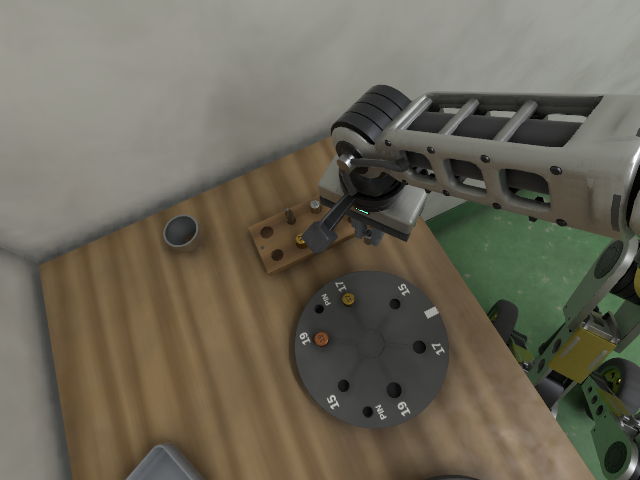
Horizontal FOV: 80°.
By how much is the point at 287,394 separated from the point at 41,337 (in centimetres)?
40.4

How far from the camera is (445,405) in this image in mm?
510

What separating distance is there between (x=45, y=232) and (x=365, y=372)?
55.1 cm

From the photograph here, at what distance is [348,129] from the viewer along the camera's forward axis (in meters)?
0.302

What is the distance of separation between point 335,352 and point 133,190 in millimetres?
415

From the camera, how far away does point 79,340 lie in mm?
593

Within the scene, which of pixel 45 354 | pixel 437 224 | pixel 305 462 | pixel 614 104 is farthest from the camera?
pixel 437 224

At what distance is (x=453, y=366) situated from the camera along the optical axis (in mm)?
528

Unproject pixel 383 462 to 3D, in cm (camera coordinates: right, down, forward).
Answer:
(8.1, 28.4, 49.1)

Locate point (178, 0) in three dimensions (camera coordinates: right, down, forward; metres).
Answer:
(-0.154, -0.261, 0.418)

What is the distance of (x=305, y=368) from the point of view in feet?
1.710

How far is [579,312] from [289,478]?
0.610 m

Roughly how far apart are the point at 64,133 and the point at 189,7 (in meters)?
0.228

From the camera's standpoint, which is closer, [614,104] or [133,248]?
[614,104]

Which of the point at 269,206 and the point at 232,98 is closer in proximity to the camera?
the point at 232,98

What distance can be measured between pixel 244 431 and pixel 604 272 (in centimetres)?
68.7

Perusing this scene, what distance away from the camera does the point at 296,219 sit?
0.622 m

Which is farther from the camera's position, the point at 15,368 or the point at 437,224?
the point at 437,224

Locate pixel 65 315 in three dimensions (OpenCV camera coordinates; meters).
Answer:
(-0.405, 0.120, 0.611)

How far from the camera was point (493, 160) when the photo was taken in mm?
214

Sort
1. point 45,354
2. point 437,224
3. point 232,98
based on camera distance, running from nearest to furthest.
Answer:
1. point 232,98
2. point 45,354
3. point 437,224

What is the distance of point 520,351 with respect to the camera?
1073 mm

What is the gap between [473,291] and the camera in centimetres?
141.1
